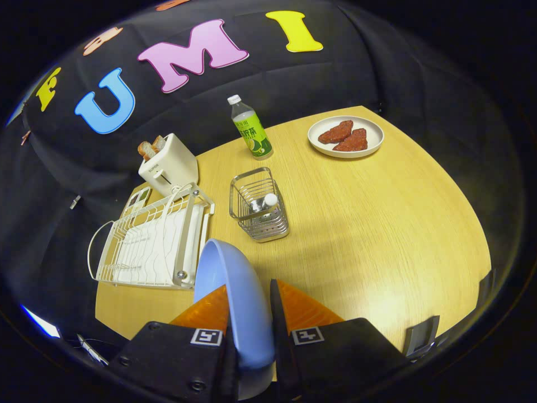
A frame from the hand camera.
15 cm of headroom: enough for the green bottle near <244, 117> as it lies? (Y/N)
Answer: N.
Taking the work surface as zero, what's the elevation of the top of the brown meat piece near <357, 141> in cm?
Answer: 2.0 cm.
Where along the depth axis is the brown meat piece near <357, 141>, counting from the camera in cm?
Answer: 36.5 cm.
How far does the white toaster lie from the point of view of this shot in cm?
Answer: 45.0 cm.
